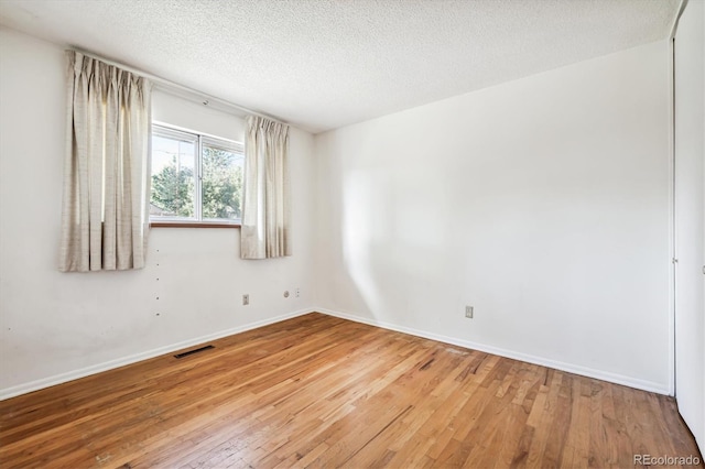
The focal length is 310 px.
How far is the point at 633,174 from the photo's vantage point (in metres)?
2.25

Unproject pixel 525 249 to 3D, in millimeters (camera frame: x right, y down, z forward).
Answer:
(1504, 129, 2697)

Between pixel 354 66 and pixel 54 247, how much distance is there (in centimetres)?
266

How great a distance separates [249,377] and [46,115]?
7.97ft

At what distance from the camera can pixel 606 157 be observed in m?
2.35

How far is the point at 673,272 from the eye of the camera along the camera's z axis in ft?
6.91

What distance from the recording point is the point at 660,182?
217 centimetres

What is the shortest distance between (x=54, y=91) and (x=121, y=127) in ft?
1.42

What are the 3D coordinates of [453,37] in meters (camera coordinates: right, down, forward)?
(0.70, -1.37, 2.17)

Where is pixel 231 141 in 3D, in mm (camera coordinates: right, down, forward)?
(-1331, -1027, 3434)

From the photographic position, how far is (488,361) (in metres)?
2.68

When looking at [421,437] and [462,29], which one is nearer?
[421,437]

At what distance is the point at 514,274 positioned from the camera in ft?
9.04

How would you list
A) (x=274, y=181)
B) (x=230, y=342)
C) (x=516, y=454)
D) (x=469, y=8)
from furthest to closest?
(x=274, y=181)
(x=230, y=342)
(x=469, y=8)
(x=516, y=454)

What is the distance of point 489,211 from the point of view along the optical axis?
2.89m

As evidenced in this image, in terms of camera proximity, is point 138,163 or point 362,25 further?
point 138,163

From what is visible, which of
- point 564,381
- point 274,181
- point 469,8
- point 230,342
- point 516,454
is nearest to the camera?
point 516,454

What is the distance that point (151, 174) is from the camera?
2770 millimetres

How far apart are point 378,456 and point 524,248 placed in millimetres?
2045

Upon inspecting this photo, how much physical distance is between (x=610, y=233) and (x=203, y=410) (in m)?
3.10

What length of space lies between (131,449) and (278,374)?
1006mm

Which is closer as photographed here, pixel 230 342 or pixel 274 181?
pixel 230 342

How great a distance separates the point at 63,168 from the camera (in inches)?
90.3
